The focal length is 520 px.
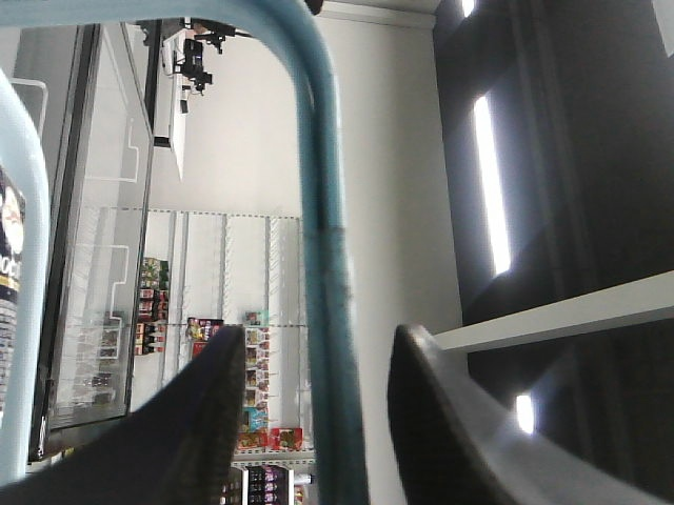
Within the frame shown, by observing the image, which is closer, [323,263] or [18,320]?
[323,263]

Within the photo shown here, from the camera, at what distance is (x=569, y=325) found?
2730mm

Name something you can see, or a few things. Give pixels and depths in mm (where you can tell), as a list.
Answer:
- cookies (10, 254)
- basket (321, 209): 107 mm

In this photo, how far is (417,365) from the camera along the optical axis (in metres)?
0.100

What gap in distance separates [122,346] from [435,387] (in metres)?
1.433

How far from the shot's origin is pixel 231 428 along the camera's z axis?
10.0 centimetres

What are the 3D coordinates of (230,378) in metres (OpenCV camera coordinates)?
(-0.017, 0.027, 0.095)

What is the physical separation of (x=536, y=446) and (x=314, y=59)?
0.089m

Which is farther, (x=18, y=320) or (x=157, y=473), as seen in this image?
(x=18, y=320)

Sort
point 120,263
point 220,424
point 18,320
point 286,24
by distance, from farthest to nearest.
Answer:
point 120,263 → point 18,320 → point 286,24 → point 220,424

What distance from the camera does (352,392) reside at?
0.097 meters

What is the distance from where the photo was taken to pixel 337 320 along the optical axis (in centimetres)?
10.0

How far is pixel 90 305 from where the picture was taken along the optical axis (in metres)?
1.024

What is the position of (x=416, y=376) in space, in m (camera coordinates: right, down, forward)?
(0.018, 0.028, 0.100)

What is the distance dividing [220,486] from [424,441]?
0.038m

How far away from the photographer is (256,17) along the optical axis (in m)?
0.125

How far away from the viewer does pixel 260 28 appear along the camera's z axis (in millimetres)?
126

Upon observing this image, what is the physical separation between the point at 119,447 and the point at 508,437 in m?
0.055
